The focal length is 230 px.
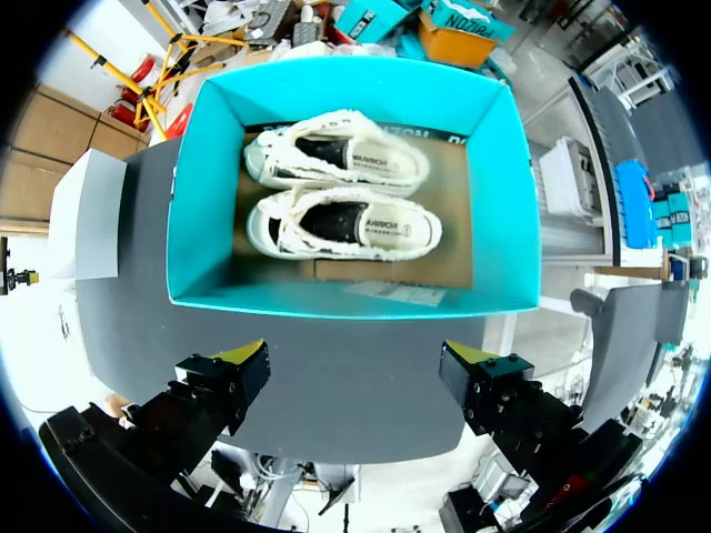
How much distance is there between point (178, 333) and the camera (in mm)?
346

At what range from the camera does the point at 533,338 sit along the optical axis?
1.118m

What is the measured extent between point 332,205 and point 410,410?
36.3 cm

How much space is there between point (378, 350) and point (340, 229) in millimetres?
200

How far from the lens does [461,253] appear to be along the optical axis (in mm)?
343

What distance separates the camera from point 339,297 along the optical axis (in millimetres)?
247

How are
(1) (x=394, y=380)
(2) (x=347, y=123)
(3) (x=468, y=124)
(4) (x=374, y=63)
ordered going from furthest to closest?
(1) (x=394, y=380), (3) (x=468, y=124), (2) (x=347, y=123), (4) (x=374, y=63)

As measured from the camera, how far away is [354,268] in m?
0.344

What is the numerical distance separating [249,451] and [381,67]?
71.1 centimetres

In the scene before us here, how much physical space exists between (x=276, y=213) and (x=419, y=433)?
0.455m

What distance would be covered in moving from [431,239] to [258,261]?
0.833 feet

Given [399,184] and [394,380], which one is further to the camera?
[394,380]

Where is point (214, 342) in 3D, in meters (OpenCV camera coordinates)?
(-0.253, 0.141, 0.347)

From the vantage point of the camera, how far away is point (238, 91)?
0.744 ft

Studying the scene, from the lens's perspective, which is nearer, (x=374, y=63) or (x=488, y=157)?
(x=374, y=63)

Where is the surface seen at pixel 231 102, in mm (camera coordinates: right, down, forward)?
(-183, -235, 247)

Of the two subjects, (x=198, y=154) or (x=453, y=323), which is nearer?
(x=198, y=154)

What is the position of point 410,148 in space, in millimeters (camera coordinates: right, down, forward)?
(74, -161, 295)

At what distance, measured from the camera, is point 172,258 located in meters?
0.195

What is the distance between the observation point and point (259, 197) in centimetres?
33.4

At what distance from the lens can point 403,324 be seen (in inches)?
13.82

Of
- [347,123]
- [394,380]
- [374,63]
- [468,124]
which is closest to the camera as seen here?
[374,63]

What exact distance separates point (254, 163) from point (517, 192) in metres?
0.345
